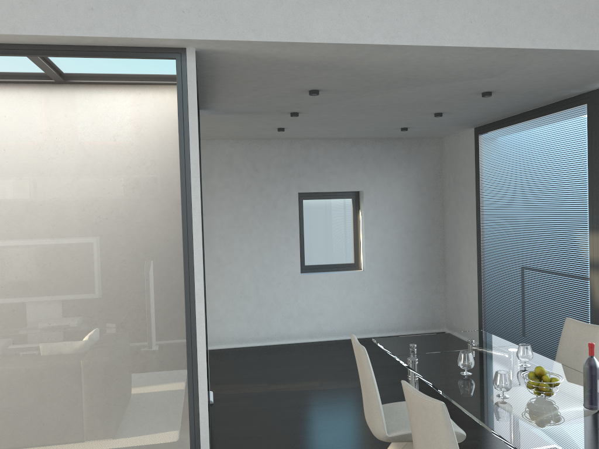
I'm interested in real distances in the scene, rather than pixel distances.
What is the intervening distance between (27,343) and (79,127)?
3.98 ft

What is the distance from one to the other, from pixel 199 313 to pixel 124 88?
4.37ft

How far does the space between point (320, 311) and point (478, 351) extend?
137 inches

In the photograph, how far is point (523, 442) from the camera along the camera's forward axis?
7.31 feet

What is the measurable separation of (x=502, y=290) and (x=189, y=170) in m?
4.25

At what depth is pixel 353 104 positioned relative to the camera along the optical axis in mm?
4672

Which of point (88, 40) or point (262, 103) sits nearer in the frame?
point (88, 40)

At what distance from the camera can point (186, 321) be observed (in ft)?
9.74

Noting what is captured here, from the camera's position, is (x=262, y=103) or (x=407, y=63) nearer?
(x=407, y=63)

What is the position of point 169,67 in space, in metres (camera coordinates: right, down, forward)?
(-0.73, -0.89, 2.93)

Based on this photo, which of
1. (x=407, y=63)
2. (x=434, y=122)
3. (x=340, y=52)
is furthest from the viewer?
(x=434, y=122)

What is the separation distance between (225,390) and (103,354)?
2.44m

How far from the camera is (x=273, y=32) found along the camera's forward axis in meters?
2.87

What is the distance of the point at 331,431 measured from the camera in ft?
13.5

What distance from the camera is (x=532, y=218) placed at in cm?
528

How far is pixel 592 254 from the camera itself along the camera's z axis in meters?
4.44

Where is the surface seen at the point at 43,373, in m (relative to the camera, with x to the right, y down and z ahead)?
(-1.40, 0.82, 2.84)

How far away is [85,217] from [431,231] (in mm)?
5299

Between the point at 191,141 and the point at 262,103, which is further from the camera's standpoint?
the point at 262,103

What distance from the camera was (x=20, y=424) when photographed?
2828 mm

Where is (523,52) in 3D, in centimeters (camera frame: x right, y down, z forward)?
(140, -107, 324)

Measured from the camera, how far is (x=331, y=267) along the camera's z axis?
23.5 feet

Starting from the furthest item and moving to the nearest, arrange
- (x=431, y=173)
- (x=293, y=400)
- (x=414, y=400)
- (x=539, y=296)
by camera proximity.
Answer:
(x=431, y=173) > (x=539, y=296) > (x=293, y=400) > (x=414, y=400)
